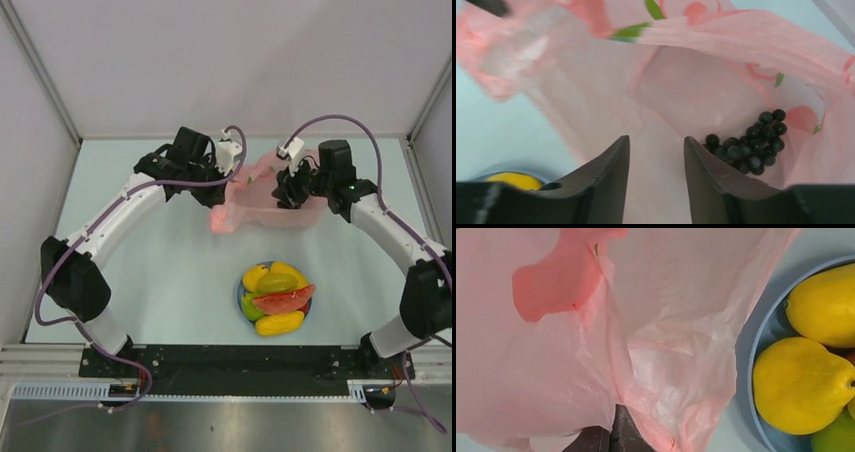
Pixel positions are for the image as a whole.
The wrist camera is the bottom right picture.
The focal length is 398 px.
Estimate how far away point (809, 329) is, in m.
0.307
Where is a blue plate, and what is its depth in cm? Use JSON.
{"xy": [779, 329], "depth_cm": 34.0}
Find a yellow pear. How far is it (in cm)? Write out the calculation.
Location: (799, 385)
Endpoints: (755, 360), (840, 411)
Span in the image = sqrt((840 - 755)**2 + (411 - 360)**2) = 99 px
Physical span ~ 7.1 cm
Distance = focal length * physical span / span in the image = 398 * 7.1 / 99 = 28.5 cm
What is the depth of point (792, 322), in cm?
31.4
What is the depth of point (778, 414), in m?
0.308
